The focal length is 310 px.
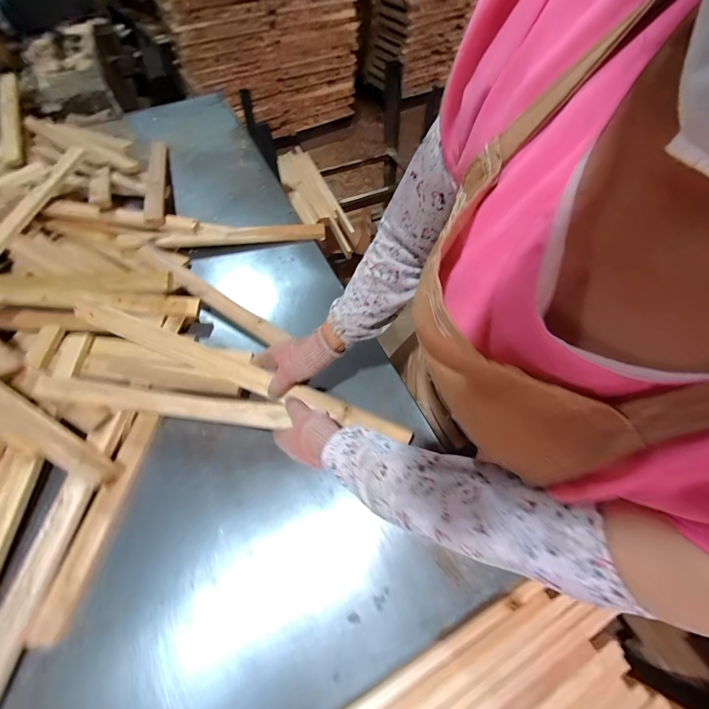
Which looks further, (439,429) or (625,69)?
(439,429)

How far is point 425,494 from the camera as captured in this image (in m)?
0.320

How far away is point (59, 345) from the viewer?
2.008 ft

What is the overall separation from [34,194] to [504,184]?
115.2cm

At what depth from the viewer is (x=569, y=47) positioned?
15.2 centimetres

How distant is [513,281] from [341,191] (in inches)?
81.63

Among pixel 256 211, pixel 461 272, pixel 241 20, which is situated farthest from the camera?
pixel 241 20

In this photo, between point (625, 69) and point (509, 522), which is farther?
point (509, 522)

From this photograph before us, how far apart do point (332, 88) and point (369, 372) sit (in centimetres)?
215.6

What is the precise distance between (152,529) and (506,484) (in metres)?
0.513

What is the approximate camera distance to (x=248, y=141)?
103.1cm

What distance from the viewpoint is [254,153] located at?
1003 mm

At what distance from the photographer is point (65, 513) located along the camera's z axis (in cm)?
45.5

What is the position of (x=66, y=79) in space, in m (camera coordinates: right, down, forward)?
(-1.002, -0.958, 1.083)

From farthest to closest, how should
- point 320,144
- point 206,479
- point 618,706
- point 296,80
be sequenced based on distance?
point 320,144
point 296,80
point 206,479
point 618,706

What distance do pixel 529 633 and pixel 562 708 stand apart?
0.065 meters

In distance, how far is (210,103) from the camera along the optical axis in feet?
3.819

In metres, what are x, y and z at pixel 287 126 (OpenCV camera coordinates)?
(-0.423, -1.445, 1.972)

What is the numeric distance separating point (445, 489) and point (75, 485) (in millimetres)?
536

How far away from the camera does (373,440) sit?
1.322ft

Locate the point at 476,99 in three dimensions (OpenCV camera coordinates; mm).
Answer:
(78, -164, 200)

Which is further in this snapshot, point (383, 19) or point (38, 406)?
point (383, 19)

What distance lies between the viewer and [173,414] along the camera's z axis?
518 millimetres
